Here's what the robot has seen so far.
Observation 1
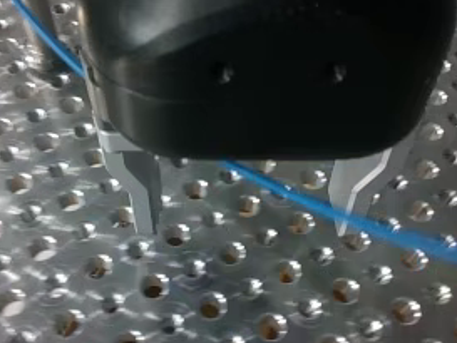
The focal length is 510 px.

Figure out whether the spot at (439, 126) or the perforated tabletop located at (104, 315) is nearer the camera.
The perforated tabletop located at (104, 315)

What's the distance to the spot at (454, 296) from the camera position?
17.2 cm

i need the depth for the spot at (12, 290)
15.9 cm

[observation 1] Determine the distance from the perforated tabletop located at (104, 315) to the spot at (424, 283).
10.7 cm

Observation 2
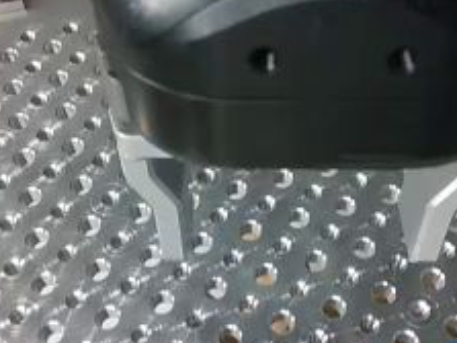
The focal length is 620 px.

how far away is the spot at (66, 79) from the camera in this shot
29.4 cm

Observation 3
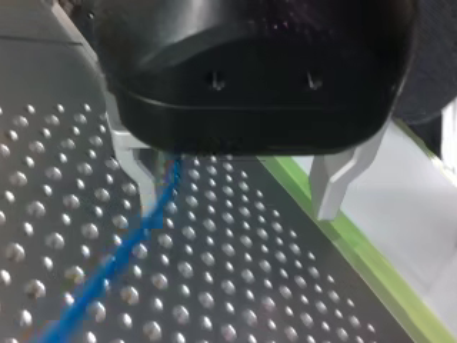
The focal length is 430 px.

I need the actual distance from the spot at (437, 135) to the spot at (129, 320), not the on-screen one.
72.5 cm

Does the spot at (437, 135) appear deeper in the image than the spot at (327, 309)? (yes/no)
Yes

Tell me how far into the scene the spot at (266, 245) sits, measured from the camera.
29.6 cm

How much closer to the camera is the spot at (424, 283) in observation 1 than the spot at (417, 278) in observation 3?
22.4 cm

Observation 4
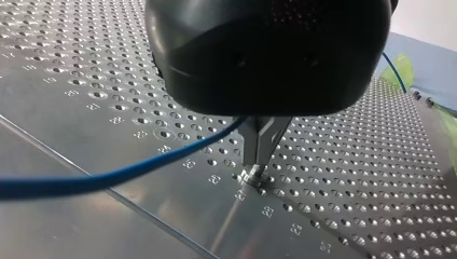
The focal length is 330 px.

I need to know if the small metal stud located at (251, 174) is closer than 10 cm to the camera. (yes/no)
No

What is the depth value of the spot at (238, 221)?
19.1 cm

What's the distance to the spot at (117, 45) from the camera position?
33.5 cm

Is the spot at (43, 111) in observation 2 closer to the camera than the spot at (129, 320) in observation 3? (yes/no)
No

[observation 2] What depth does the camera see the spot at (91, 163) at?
26.3 cm

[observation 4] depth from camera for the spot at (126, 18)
41.3 cm

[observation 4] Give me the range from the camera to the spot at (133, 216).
16.6 cm

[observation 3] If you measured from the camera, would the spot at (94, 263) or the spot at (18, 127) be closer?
The spot at (94, 263)

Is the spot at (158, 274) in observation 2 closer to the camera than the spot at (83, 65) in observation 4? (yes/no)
Yes

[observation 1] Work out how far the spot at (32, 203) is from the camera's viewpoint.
17.7 cm

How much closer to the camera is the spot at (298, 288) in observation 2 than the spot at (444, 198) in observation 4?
9.4 cm

